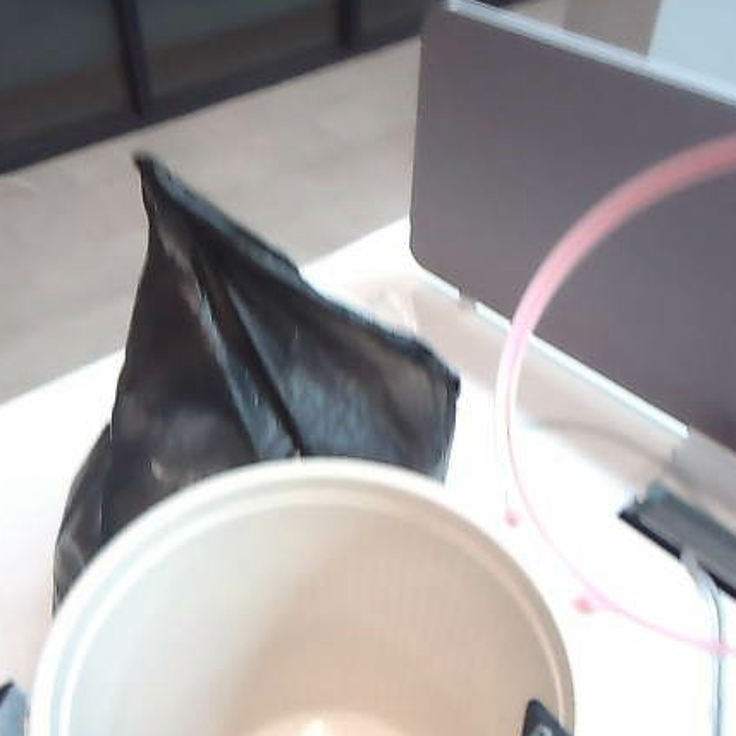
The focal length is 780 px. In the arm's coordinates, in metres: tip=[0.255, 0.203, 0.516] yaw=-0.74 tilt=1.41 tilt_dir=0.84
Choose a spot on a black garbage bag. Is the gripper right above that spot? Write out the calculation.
Black garbage bag: pixel (248, 368)
Going straight down, the gripper lands: below the image
Gap right in the image ≈ -0.061 m
Gap up in the image ≈ 0.318 m
Image right, in the arm's axes = (cos(yaw), sin(yaw)) = (cos(-0.74), sin(-0.74)) = (0.738, -0.674)
Image up, in the arm's axes = (-sin(yaw), cos(yaw)) = (0.674, 0.738)
Move = gap right × image right + gap up × image up = -0.061 × (0.738, -0.674) + 0.318 × (0.674, 0.738) = (0.169, 0.276) m
New position = tip + move = (0.255, 0.203) + (0.169, 0.276) = (0.424, 0.479) m
Length of the move = √(0.169² + 0.276²) = 0.324 m
Lined up (within 0.02 m)? 0.324 ≥ 0.02, so no
